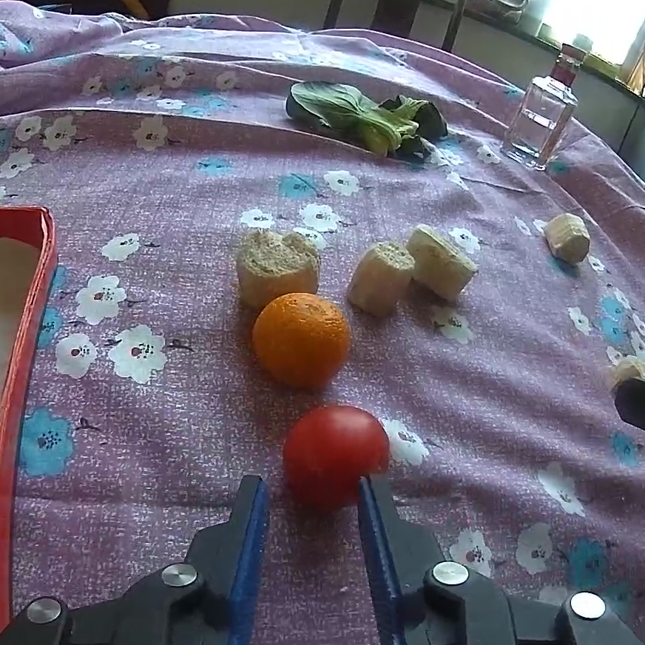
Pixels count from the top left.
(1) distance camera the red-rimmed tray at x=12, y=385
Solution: 11.4cm
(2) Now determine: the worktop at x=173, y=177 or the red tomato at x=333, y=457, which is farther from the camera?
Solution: The worktop
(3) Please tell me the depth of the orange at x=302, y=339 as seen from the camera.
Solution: 15.5cm
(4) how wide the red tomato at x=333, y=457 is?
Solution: 3.2cm
